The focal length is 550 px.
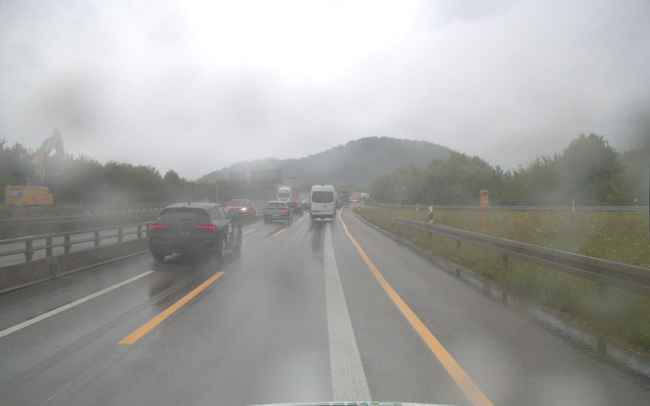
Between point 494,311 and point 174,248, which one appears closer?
point 494,311

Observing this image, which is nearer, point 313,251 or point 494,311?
point 494,311

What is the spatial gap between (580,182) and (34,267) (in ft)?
168

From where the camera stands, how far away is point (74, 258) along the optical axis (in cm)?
1157

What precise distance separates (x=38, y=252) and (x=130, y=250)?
4.58m

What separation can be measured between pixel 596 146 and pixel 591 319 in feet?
166

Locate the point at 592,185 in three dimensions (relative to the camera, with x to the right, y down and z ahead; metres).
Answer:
(24.43, -1.22, 50.83)

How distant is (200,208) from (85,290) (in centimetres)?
297

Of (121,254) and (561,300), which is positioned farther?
(121,254)

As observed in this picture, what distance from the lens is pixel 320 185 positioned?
39.4 meters

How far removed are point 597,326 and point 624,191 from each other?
4521 cm

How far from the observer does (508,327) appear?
22.4 feet

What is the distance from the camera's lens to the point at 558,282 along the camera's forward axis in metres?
10.0

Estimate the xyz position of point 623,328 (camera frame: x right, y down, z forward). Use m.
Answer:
(3.63, 1.52, 6.78)

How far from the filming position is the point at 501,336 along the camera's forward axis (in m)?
6.31

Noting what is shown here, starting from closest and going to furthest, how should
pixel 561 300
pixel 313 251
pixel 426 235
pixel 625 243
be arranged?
1. pixel 561 300
2. pixel 625 243
3. pixel 426 235
4. pixel 313 251

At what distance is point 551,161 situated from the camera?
5716 cm

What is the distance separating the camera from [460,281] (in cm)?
1056

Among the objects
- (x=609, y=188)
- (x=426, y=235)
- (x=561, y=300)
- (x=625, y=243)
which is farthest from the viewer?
(x=609, y=188)

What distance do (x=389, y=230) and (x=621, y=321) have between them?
22.7 metres

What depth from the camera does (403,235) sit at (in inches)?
957

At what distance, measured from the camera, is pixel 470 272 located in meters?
12.7

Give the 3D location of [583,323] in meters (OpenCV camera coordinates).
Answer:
(3.45, 1.61, 7.45)
